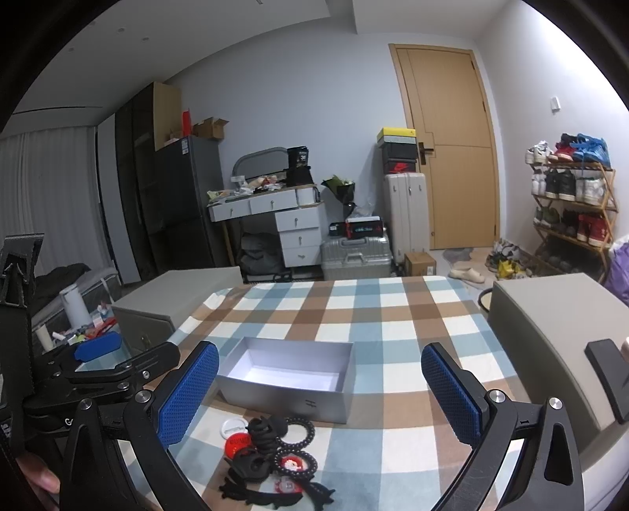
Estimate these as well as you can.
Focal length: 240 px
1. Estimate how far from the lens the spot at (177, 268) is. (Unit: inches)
85.8 in
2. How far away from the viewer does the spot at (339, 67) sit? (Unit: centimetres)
166.5 cm
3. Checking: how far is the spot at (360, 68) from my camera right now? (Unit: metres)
1.639 m
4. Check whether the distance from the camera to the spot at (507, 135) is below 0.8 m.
no
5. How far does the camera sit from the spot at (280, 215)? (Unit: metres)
1.822 m
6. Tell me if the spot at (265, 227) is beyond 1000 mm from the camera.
yes
